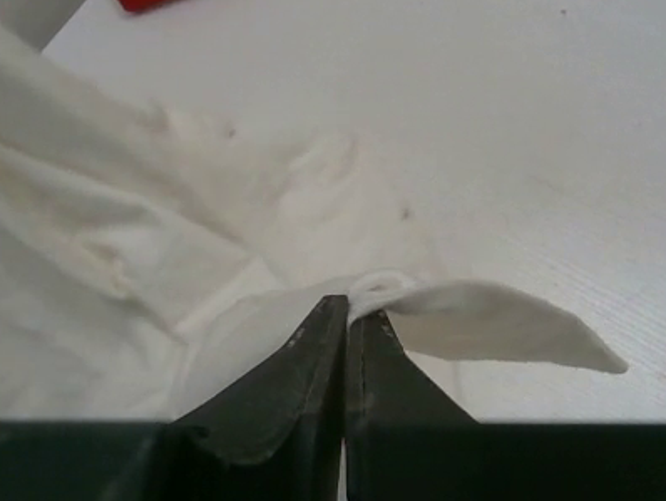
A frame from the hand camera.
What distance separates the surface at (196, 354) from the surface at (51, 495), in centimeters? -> 47.5 cm
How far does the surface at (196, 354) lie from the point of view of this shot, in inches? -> 19.5 in
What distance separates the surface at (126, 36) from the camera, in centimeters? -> 71.1 cm
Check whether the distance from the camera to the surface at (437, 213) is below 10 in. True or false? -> false
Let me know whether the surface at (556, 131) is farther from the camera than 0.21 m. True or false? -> true
